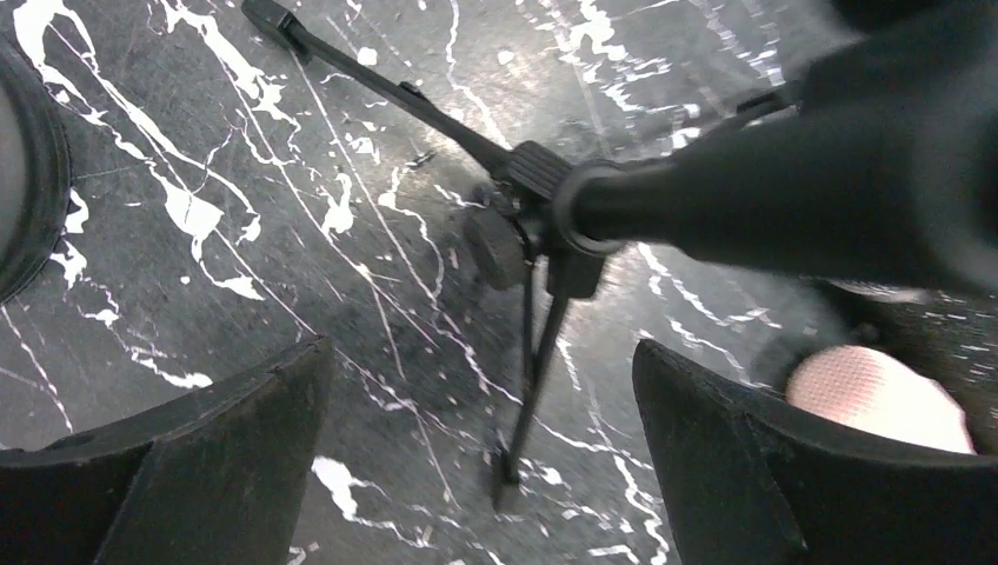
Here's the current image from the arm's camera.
the round-based stand at 32,141 observed depth (cm) = 15.1
the round-based stand at 32,141 lateral displacement (cm; positive means right) = -13.5
